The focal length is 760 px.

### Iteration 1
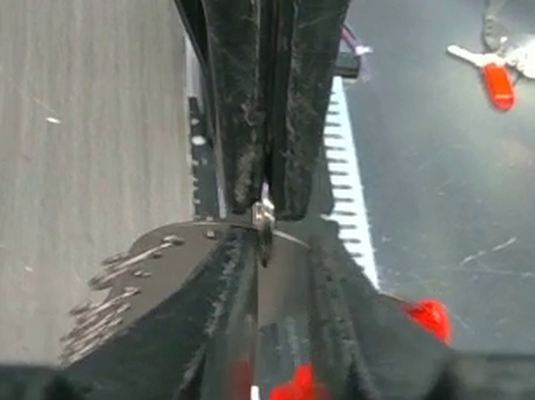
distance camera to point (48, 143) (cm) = 52.0
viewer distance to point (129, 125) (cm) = 54.2
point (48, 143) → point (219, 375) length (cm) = 44.5
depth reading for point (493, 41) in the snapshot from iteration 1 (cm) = 67.9

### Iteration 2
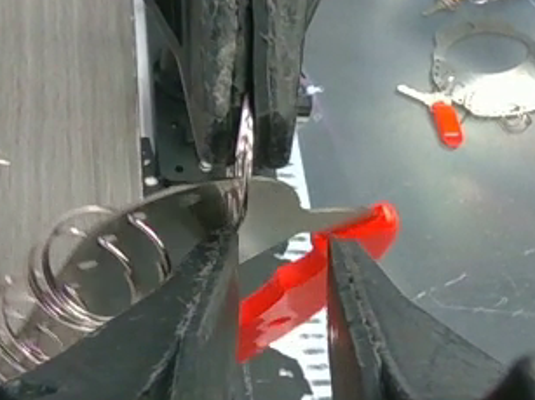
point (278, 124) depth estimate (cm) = 11.5
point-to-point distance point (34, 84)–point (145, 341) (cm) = 51.0
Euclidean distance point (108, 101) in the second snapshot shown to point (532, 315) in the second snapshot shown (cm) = 37.3
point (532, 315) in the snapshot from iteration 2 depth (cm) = 60.0
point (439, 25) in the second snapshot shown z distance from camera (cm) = 74.1
